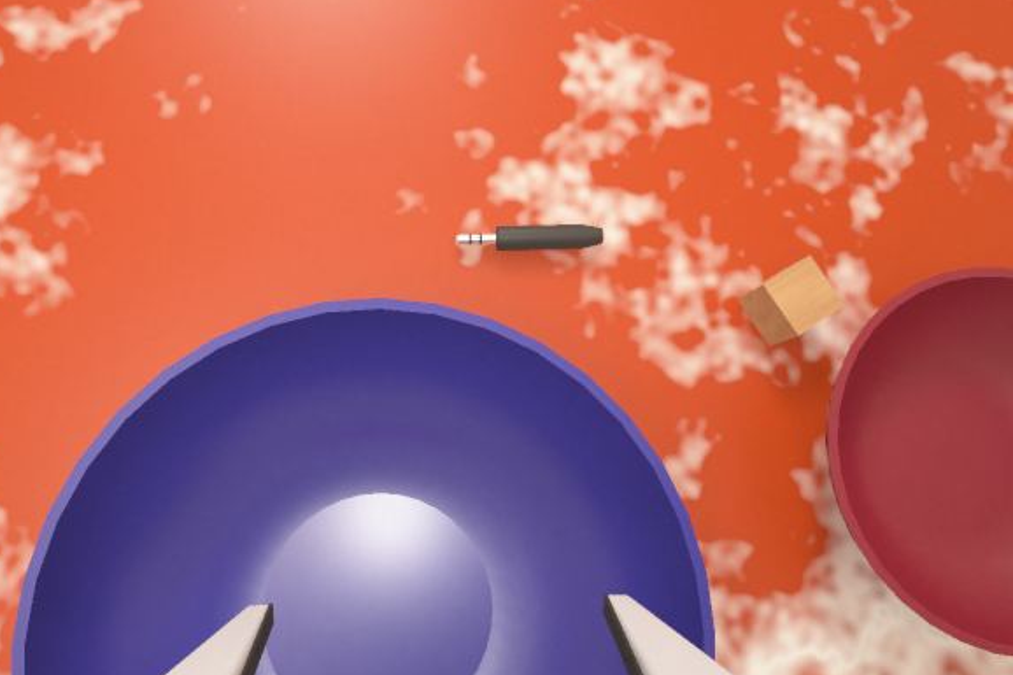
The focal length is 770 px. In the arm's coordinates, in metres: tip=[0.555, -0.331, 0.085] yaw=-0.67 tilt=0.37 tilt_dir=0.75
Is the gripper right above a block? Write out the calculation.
Block: at (791, 302)
Where the gripper would land: (426, 574)
Offset right in the picture: about 0.119 m
Offset up in the picture: about 0.082 m
Picture right, in the arm's axes = (cos(yaw), sin(yaw)) = (cos(-0.67), sin(-0.67)) = (0.784, -0.621)
Picture up, in the arm's axes = (-sin(yaw), cos(yaw)) = (0.621, 0.784)
Move = offset right * picture right + offset up * picture up = 0.119 * (0.784, -0.621) + 0.082 * (0.621, 0.784) = (0.144, -0.010) m
Target = tip + move = (0.555, -0.331) + (0.144, -0.010) = (0.699, -0.341) m
Length of the move = sqrt(0.144^2 + (-0.010)^2) = 0.144 m
Lined up (within 0.02 m)? 0.144 >= 0.02, so no
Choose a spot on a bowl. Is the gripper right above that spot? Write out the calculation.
Bowl: at (370, 546)
Where the gripper would land: (426, 574)
Offset right in the picture: about -0.017 m
Offset up in the picture: about 0.008 m
Picture right, in the arm's axes = (cos(yaw), sin(yaw)) = (cos(-0.67), sin(-0.67)) = (0.784, -0.621)
Picture up, in the arm's axes = (-sin(yaw), cos(yaw)) = (0.621, 0.784)
Move = offset right * picture right + offset up * picture up = -0.017 * (0.784, -0.621) + 0.008 * (0.621, 0.784) = (-0.008, 0.017) m
Target = tip + move = (0.555, -0.331) + (-0.008, 0.017) = (0.547, -0.314) m
Length of the move = sqrt((-0.008)^2 + 0.017^2) = 0.019 m
Lined up (within 0.02 m)? 0.019 < 0.02, so yes
